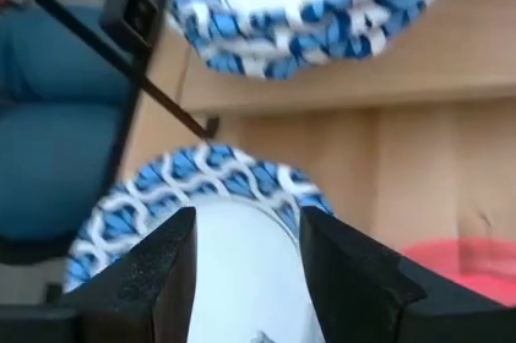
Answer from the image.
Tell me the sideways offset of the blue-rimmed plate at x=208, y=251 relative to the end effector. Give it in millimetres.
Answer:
left 14
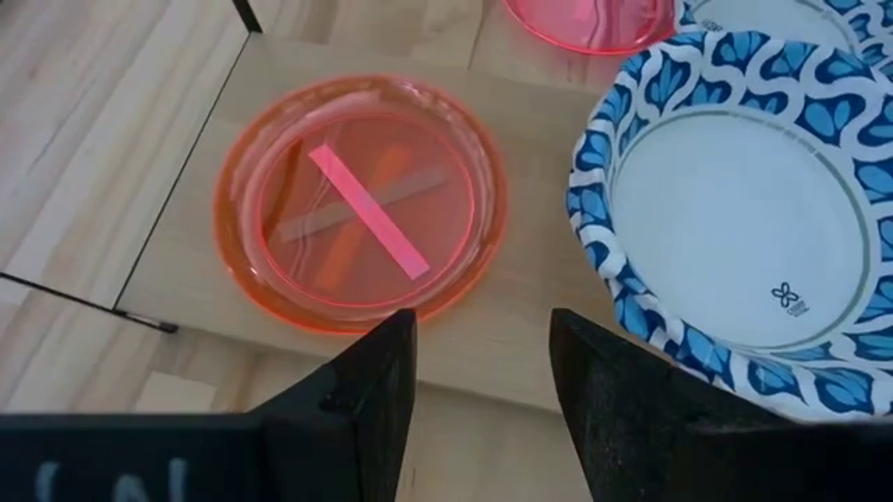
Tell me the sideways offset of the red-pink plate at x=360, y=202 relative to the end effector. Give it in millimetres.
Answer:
left 60
